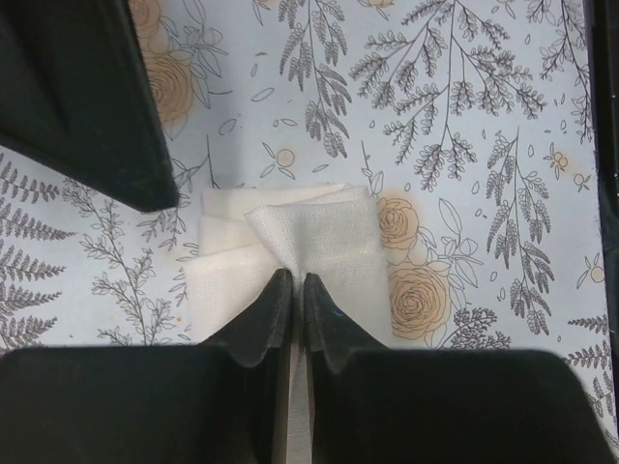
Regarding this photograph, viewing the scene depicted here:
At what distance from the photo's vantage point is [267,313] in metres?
0.098

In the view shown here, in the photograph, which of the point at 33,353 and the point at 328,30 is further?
the point at 328,30

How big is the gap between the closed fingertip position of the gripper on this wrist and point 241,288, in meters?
0.033

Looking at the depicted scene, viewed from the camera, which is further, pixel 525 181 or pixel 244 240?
pixel 525 181

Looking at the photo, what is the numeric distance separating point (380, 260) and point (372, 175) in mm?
48

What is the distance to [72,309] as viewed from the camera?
0.615ft

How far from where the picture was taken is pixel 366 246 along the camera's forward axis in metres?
0.170

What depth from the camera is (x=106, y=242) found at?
0.620ft

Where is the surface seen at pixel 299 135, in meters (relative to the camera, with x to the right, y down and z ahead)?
(-0.001, -0.051, 0.195)

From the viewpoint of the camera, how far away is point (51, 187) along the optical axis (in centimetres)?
18.8

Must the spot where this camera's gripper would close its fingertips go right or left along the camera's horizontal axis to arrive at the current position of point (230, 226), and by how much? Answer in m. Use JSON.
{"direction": "left", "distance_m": 0.032}

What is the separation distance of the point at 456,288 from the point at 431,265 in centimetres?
1.8

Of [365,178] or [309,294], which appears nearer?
[309,294]

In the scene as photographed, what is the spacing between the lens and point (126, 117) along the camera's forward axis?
0.335 ft

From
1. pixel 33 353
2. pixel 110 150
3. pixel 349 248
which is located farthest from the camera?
pixel 349 248

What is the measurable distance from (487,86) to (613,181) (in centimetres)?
8.6

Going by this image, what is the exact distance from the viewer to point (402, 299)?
0.643 feet

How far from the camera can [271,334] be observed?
8.6cm

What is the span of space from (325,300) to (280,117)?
118 millimetres

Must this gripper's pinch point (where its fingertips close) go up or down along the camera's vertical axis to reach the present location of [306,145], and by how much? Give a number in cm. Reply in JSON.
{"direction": "up", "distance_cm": 6.4}

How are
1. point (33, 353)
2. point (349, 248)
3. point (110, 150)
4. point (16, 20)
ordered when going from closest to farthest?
point (33, 353) → point (16, 20) → point (110, 150) → point (349, 248)

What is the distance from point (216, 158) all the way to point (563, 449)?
18.5 centimetres

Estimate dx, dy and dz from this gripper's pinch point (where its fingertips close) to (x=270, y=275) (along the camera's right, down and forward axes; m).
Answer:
(-0.012, 0.000, 0.016)

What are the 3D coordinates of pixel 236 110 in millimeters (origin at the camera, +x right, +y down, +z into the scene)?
(-34, -64, 194)

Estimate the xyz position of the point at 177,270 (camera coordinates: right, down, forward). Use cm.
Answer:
(-6.3, 1.7, 19.1)

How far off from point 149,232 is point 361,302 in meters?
0.110

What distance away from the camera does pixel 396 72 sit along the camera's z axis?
199mm
